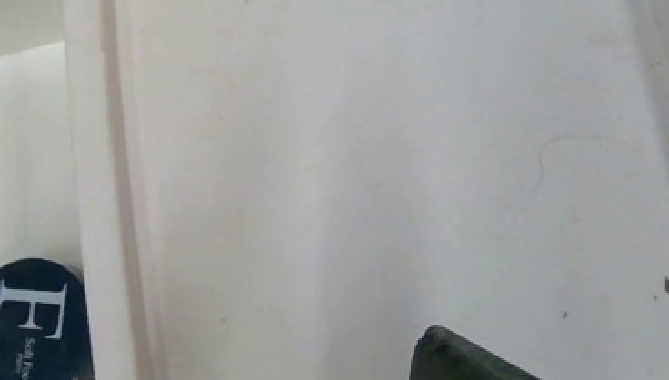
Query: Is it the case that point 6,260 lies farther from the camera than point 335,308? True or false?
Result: true
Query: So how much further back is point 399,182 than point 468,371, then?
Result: 4.8 inches
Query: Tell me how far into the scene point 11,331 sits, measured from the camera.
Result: 12.1 inches
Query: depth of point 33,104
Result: 14.3 inches
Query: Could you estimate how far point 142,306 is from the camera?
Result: 9.6 inches
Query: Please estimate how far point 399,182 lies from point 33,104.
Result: 8.0 inches
